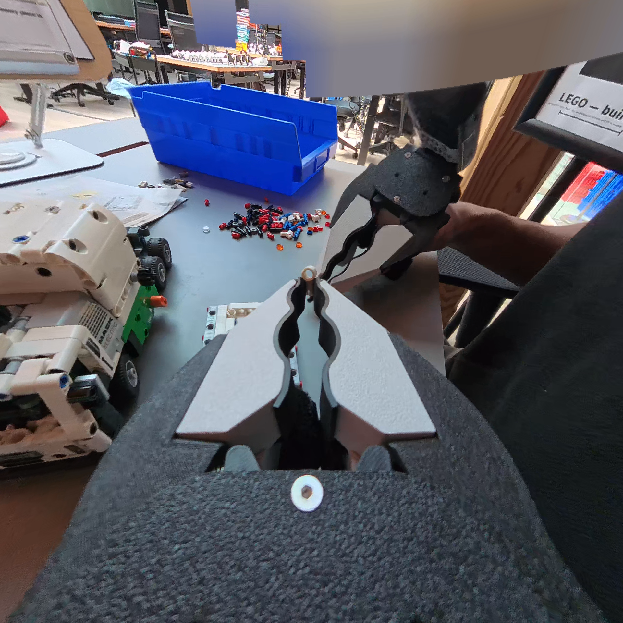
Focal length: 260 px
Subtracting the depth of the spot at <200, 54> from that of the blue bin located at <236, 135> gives -2292 mm.
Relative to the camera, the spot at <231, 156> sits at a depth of 417 mm.
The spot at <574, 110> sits 432 mm from the camera.
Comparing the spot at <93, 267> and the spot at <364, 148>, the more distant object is the spot at <364, 148>.
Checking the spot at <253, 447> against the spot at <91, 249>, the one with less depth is the spot at <253, 447>.
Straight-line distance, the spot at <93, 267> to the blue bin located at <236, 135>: 347 mm.
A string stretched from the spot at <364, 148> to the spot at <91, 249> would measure 3014 mm.
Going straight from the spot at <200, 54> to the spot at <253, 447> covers 3898 mm.
